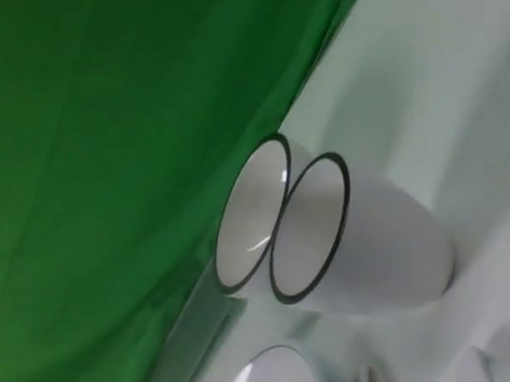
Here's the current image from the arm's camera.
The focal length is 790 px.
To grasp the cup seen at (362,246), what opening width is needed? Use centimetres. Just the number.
9.4
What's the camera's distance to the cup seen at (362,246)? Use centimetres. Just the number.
35.9
